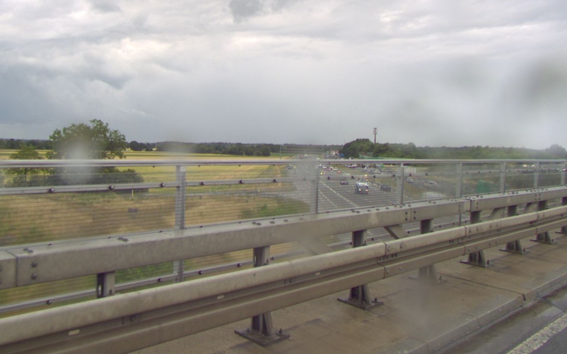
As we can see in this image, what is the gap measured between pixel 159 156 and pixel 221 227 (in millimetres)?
49027

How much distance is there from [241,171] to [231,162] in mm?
136

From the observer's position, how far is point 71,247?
1930 inches

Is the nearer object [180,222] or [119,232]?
[119,232]

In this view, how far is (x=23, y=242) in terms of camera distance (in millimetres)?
51861

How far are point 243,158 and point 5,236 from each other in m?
58.7

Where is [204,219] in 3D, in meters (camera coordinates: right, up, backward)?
(-10.38, -5.40, -65.37)

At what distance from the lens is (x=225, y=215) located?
2785 inches

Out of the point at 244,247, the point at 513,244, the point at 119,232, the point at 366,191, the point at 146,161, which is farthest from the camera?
the point at 119,232

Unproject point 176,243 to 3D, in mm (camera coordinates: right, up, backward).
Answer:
(-9697, -5807, -44934)

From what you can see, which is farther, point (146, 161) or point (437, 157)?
point (437, 157)

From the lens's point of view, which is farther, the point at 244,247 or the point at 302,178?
the point at 244,247

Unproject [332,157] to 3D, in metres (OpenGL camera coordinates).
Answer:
(0.55, 0.22, -6.07)

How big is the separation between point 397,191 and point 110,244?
43.9 m

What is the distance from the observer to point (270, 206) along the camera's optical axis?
186ft

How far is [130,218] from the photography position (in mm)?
64262

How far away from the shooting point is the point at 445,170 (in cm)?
851

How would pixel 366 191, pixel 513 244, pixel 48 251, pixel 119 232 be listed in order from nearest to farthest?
1. pixel 366 191
2. pixel 513 244
3. pixel 48 251
4. pixel 119 232

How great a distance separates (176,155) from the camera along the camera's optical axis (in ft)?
14.3

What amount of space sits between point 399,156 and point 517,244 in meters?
2.17

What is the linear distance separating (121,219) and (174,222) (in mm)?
6981

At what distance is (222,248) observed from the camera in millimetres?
45026

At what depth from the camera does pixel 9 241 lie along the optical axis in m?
52.8
